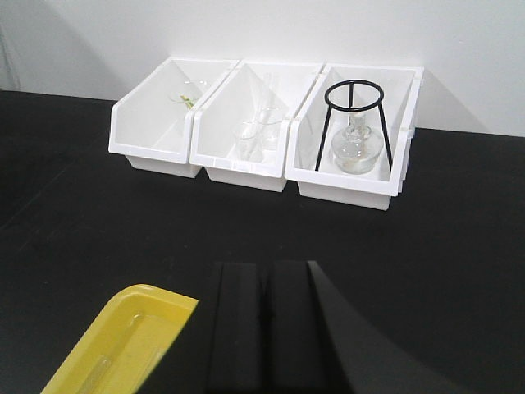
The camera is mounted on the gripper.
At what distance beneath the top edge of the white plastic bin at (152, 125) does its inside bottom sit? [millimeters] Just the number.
107
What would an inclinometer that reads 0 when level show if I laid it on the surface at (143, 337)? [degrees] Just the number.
2
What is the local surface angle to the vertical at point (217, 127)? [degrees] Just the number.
4
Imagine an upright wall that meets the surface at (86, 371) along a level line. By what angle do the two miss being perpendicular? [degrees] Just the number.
66
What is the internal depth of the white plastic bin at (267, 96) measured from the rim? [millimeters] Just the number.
106
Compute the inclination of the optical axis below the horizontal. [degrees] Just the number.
43
